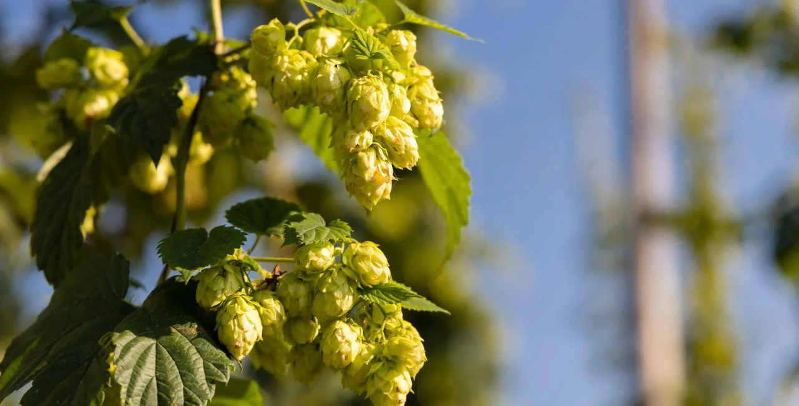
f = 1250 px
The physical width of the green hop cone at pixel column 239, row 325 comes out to 2 centimetres.
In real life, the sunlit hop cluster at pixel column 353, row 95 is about 10 centimetres long.
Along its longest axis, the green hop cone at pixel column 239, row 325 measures 3 centimetres.
